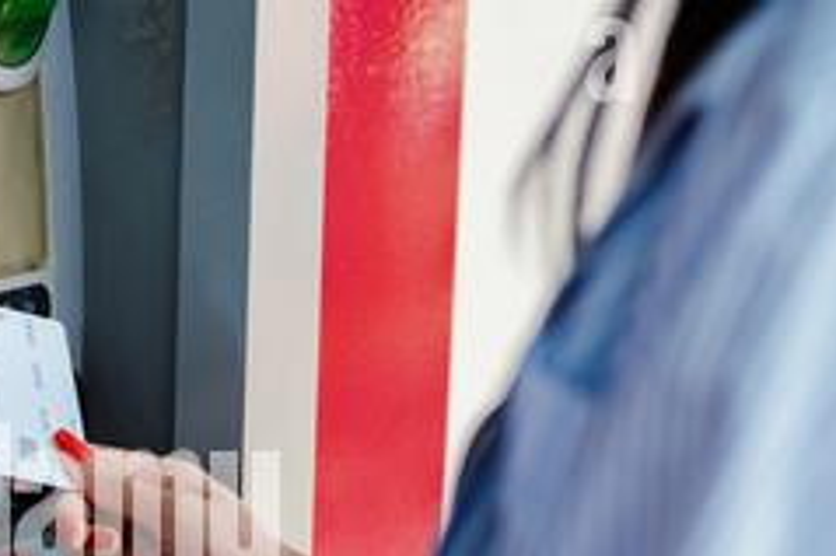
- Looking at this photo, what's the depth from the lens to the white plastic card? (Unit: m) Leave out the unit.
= 1.60
